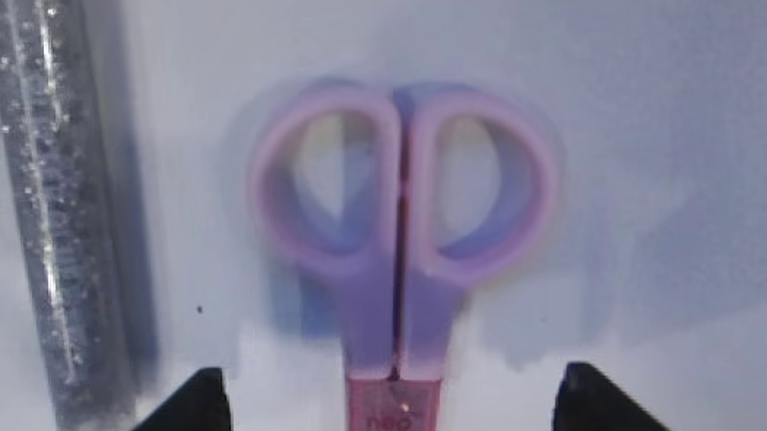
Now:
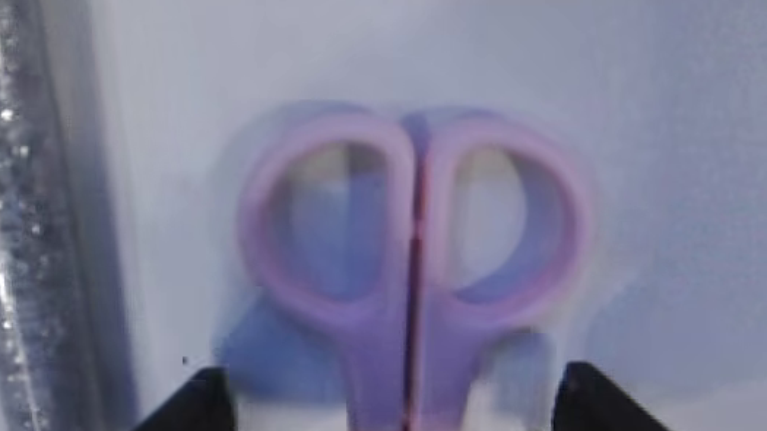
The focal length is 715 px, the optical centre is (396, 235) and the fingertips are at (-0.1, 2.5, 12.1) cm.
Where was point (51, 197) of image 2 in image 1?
[88, 160]
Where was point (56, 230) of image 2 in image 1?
[91, 187]
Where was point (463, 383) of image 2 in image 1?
[445, 329]
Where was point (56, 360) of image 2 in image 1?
[88, 303]
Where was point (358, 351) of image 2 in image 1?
[352, 299]
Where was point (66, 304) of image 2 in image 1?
[99, 253]
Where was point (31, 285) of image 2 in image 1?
[69, 234]
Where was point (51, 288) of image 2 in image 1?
[87, 238]
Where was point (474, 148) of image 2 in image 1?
[453, 118]
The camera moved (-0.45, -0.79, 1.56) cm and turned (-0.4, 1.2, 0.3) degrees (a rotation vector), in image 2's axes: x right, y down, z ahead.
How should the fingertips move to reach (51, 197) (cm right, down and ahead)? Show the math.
Match in image 1: (88, 160)
Lens distortion: small
Corrected for the turn = (88, 160) rotated by (0.4, -1.2, -0.3) degrees = (69, 156)
Shift in y = 156 - 197 = -41 px
Pixels from centre = 156 - 235 = -79 px
Depth = (focal length × move down - pixels from centre × move ahead) / shift = (715 × (-0.79) - (-79) × 1.56) / (-41) = (-564.85 - (-123.24)) / (-41) = -441.61 / (-41) = 10.8 cm
Right of the camera = (x - centre x) × depth / focal length = (51 - 396) × 10.8 / 715 = -5.2 cm
Down from the camera = (y - centre y) × depth / focal length = (197 - 235) × 10.8 / 715 = -0.6 cm
From the fingertips = (right, down, depth) - fingertips = (-5.2, -0.6, 10.8) - (-0.1, 2.5, 12.1) = (-5.1, -3.1, -1.3) cm
Between the fingers? no
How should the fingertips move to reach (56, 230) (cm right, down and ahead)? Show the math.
Match in image 1: (91, 187)
Lens distortion: small
Corrected for the turn = (91, 187) rotated by (0.4, -1.2, -0.3) degrees = (73, 183)
Shift in y = 183 - 230 = -47 px
Pixels from centre = 183 - 235 = -52 px
Depth = (focal length × move down - pixels from centre × move ahead) / shift = (715 × (-0.79) - (-52) × 1.56) / (-47) = (-564.85 - (-81.12)) / (-47) = -483.73 / (-47) = 10.3 cm
Right of the camera = (x - centre x) × depth / focal length = (56 - 396) × 10.3 / 715 = -4.9 cm
Down from the camera = (y - centre y) × depth / focal length = (230 - 235) × 10.3 / 715 = -0.1 cm
From the fingertips = (right, down, depth) - fingertips = (-4.9, -0.1, 10.3) - (-0.1, 2.5, 12.1) = (-4.8, -2.6, -1.8) cm
Between the fingers? no
